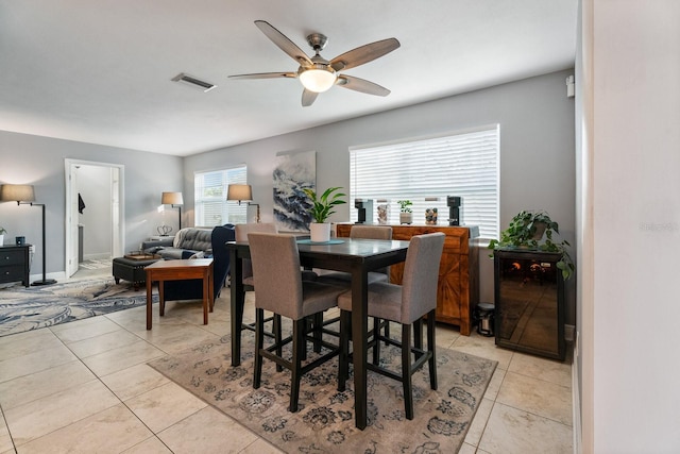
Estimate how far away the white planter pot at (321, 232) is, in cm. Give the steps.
Edge pixels: (309, 232), (330, 232)
Real size ≈ 15.8 cm
Size in pixels = 330 - 309 = 21 px
Focal length ≈ 320 px
Distance from the camera = focal length * real size / size in pixels = 320 * 15.8 / 21 = 240.8 cm
